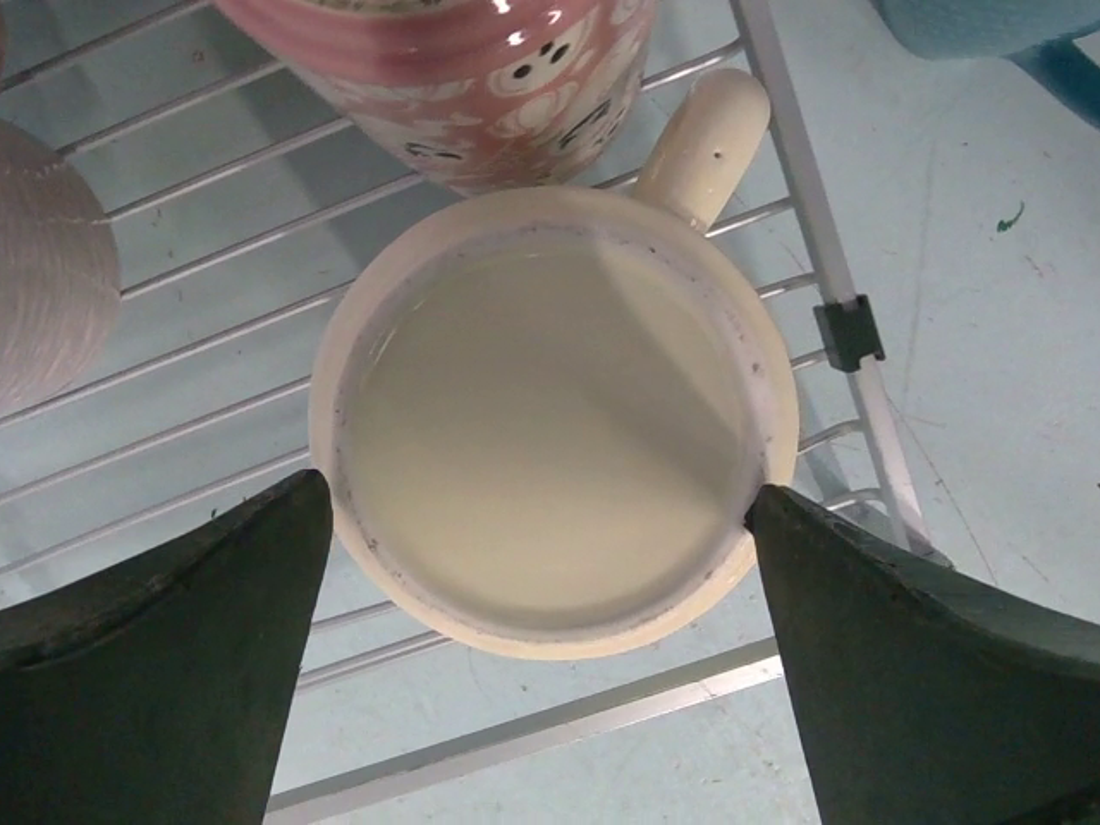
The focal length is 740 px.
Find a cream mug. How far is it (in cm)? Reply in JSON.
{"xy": [554, 408], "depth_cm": 15.0}
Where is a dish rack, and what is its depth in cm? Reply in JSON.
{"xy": [12, 506], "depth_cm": 29.5}
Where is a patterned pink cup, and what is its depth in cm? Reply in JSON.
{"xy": [483, 85], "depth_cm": 12.1}
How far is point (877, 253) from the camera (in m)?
0.265
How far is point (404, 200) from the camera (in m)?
0.269
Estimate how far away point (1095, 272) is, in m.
0.263
